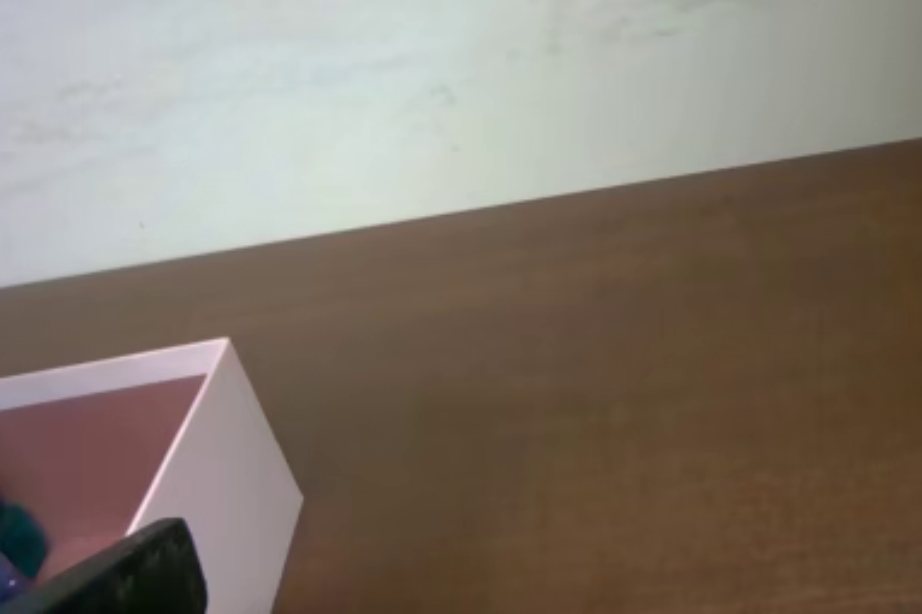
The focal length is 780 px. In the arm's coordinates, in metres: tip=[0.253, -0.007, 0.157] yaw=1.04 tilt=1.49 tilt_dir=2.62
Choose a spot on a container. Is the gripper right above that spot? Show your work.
Container: pixel (208, 482)
Spot straight below the gripper: below the picture
Offset right in the picture ≈ -0.146 m
Offset up in the picture ≈ 0.137 m
Picture right, in the arm's axes = (cos(yaw), sin(yaw)) = (cos(1.04), sin(1.04)) = (0.506, 0.862)
Picture up, in the arm's axes = (-sin(yaw), cos(yaw)) = (-0.862, 0.506)
Move = offset right · picture right + offset up · picture up = -0.146 · (0.506, 0.862) + 0.137 · (-0.862, 0.506) = (-0.192, -0.057) m
Target = tip + move = (0.253, -0.007) + (-0.192, -0.057) = (0.061, -0.064) m
Length of the move = √((-0.192)² + (-0.057)²) = 0.200 m
Lined up (within 0.02 m)? 0.200 ≥ 0.02, so no
